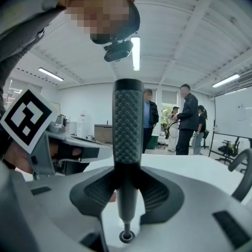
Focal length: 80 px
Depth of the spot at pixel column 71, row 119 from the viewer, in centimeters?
351.6
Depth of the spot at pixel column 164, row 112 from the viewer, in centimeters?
324.6
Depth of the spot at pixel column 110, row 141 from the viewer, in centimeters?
284.1
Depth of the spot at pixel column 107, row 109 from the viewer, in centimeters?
332.9
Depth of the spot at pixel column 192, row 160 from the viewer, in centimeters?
61.5
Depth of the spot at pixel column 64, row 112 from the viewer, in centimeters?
352.9
